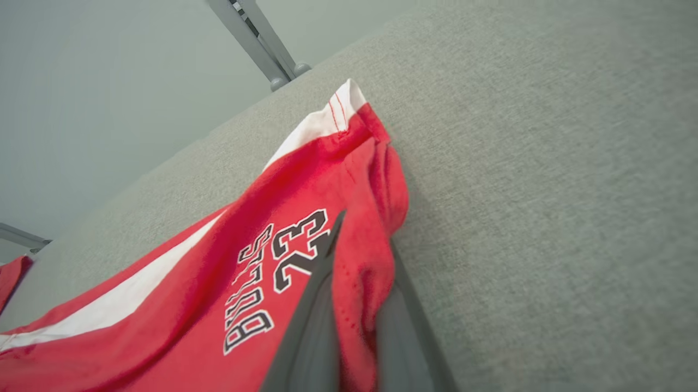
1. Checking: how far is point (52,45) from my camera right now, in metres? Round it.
In this image, the depth of point (52,45) is roughly 0.50 metres.
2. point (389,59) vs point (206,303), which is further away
Of the pair point (389,59) and point (206,303), the one farther out is point (389,59).
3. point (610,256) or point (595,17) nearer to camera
Comparing point (610,256) and point (595,17), the smaller distance from the camera belongs to point (610,256).
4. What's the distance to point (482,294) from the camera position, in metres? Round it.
Along the camera's viewing axis, point (482,294) is 0.11 metres out.
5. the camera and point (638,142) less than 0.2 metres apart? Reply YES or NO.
YES
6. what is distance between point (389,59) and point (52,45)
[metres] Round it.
Straight-line distance, point (389,59) to point (52,45): 0.71 metres.
